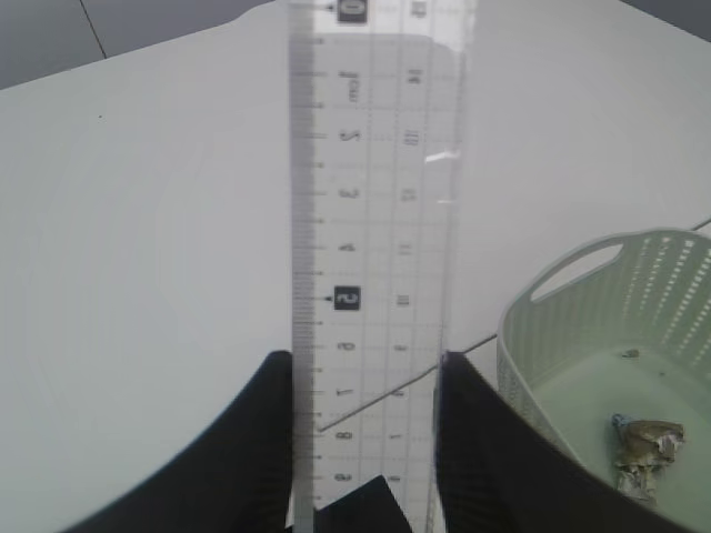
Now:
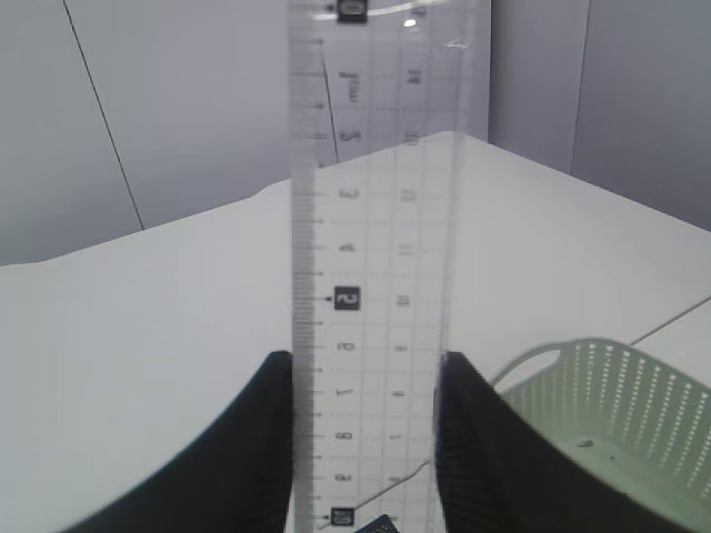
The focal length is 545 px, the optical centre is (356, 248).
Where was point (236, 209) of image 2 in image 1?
[211, 37]
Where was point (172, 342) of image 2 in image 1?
[131, 203]
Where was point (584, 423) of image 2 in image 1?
[632, 329]
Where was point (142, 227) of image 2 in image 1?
[102, 56]
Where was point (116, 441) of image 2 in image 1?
[61, 322]
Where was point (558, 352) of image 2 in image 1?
[620, 246]
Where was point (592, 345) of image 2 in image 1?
[666, 239]
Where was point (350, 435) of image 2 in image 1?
moved
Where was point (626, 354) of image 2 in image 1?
[710, 253]
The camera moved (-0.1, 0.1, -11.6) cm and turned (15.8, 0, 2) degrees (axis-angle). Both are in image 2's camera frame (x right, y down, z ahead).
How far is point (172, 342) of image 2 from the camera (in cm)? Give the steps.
Match in image 1: (131, 203)
Lens distortion: small
With the camera's turn undone = (131, 203) rotated by (-15.8, 0, -2) degrees = (128, 363)
Disparity in x = 128 - 172 = -44 px
Pixels from centre = 128 - 356 = -228 px
Depth = (focal length * move right - pixels from centre * move ahead) / disparity = (545 * (-0.1) - (-228) * (-11.6)) / (-44) = (-54.5 - 2644.8) / (-44) = -2699.3 / (-44) = 61.3 cm
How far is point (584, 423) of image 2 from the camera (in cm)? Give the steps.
Match in image 1: (632, 329)
Lens distortion: small
With the camera's turn undone = (632, 329) rotated by (-15.8, 0, -2) degrees = (660, 483)
Disparity in x = 660 - 584 = 76 px
Pixels from centre = 660 - 356 = 304 px
Depth = (focal length * move right - pixels from centre * move ahead) / disparity = (545 * (-0.1) - 304 * (-11.6)) / 76 = (-54.5 - (-3526.4)) / 76 = 3471.9 / 76 = 45.7 cm
